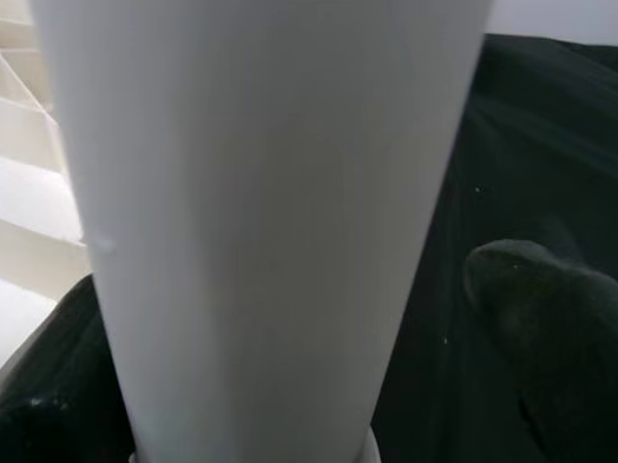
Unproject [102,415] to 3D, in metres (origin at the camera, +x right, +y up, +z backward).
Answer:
(-0.027, -0.024, -0.061)

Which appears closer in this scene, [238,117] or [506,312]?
[238,117]

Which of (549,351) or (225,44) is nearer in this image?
(225,44)

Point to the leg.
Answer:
(262,176)

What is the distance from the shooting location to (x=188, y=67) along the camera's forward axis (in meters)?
0.044

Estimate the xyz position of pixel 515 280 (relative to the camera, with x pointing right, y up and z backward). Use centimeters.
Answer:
(3.5, -0.8, -8.3)

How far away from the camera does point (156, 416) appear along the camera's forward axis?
0.062m

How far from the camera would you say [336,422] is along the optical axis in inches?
2.51

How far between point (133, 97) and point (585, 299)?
6.6cm

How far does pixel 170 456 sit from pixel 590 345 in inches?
2.31

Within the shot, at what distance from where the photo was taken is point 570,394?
0.069 metres

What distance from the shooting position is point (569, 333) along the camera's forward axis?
71mm

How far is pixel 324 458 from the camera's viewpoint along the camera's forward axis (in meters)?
0.066

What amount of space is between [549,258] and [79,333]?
0.074 meters

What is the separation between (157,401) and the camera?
61 millimetres

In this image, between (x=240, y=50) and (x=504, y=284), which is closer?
(x=240, y=50)

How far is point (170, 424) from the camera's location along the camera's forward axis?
62 mm
